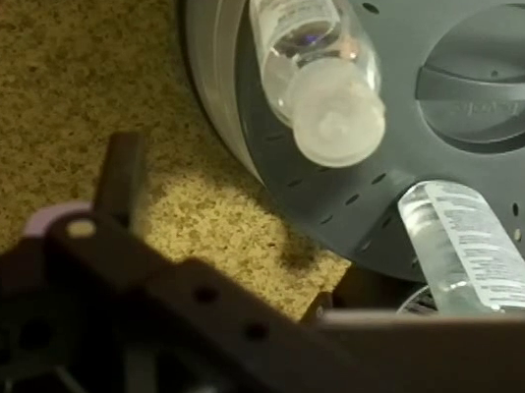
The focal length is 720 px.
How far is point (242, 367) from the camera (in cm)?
8.0
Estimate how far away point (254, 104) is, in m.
0.29
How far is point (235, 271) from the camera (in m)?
0.43
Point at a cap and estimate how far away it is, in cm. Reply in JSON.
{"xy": [335, 105], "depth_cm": 18.6}
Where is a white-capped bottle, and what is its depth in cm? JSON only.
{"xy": [313, 46], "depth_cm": 20.3}
